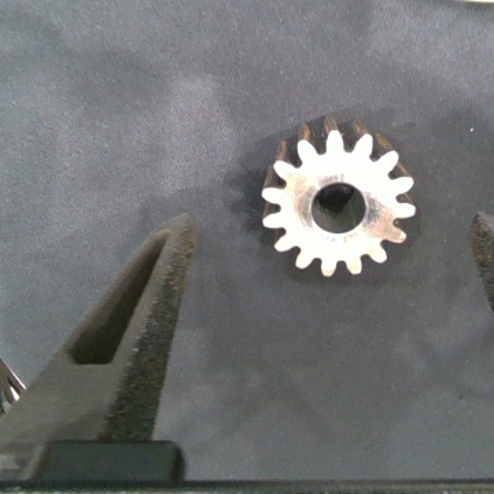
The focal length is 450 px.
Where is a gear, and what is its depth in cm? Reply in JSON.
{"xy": [334, 169], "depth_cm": 11.9}
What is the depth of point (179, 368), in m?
0.179
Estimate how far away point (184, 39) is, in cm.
12.7
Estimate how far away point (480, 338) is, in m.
0.170
